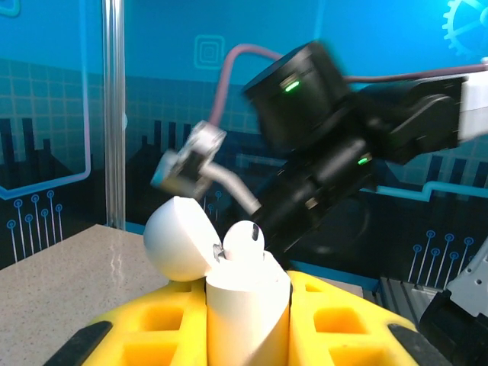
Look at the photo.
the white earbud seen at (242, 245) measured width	1.1 cm.
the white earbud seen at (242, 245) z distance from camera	7.3 cm.
